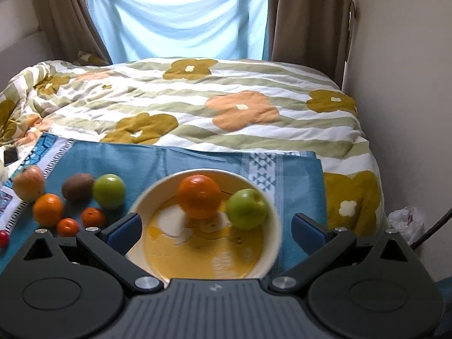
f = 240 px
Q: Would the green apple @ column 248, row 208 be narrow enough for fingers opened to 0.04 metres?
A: nope
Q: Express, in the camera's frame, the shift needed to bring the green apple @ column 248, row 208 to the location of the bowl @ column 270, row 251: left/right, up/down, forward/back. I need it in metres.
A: right: 0.025, then down: 0.049, then back: 0.025
